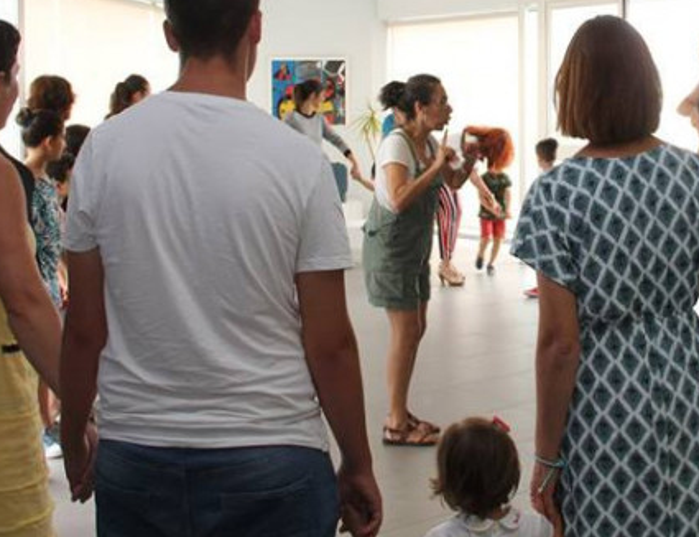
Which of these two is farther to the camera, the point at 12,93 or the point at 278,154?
the point at 12,93

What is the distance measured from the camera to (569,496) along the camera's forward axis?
2177 millimetres

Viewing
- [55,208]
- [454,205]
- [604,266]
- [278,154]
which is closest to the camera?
[278,154]

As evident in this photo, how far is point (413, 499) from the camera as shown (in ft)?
14.6

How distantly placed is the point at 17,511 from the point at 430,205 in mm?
2996

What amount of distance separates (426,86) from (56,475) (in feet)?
7.31

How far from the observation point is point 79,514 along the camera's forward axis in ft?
14.5

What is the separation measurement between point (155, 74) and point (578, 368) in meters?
12.2

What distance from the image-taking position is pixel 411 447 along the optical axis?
522 cm

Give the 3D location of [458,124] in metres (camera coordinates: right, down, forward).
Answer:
(1.50, -1.99, 16.33)

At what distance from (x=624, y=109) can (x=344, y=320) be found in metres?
0.73

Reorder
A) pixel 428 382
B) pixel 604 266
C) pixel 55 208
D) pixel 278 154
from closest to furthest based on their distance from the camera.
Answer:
pixel 278 154
pixel 604 266
pixel 55 208
pixel 428 382

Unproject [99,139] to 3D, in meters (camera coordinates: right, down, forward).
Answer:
(-0.35, -0.18, 1.70)

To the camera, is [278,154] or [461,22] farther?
[461,22]

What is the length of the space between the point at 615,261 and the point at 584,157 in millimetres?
201

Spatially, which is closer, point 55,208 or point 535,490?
point 535,490

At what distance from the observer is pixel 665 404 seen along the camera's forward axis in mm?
2102

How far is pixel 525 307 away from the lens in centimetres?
955

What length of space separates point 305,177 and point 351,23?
15783 mm

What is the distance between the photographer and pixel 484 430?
7.62 feet

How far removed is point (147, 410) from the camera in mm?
1680

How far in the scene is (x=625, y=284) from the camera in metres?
2.08

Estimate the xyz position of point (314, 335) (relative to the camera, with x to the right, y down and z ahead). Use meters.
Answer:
(-0.05, 0.10, 1.73)
